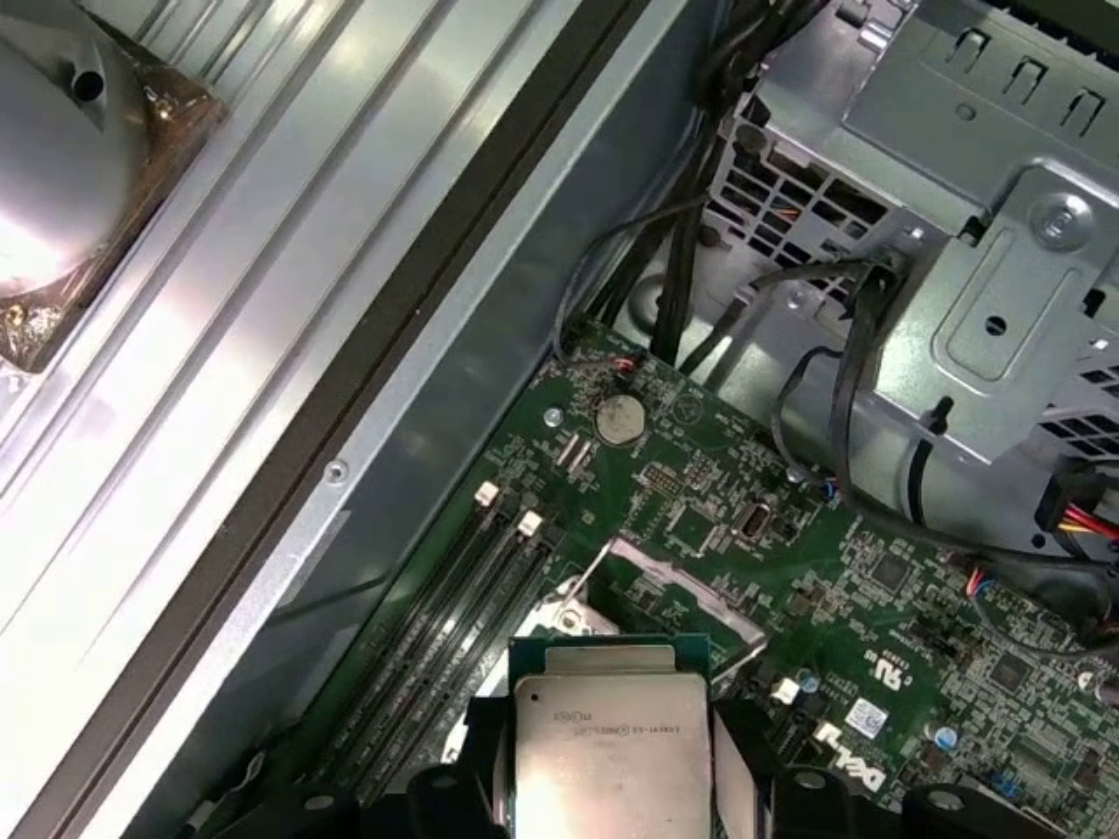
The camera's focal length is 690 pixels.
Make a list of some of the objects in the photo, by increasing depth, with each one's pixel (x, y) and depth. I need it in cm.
- metal drive bracket: [993, 325]; 19.9 cm
- gray metal part: [971, 97]; 20.5 cm
- black cable: [873, 294]; 21.7 cm
- black cable: [1065, 540]; 25.4 cm
- green motherboard: [862, 652]; 27.1 cm
- black cable: [574, 287]; 27.2 cm
- black cable: [922, 455]; 27.9 cm
- gray metal part: [70, 170]; 29.6 cm
- black cable: [674, 306]; 29.8 cm
- gray metal part: [319, 179]; 33.1 cm

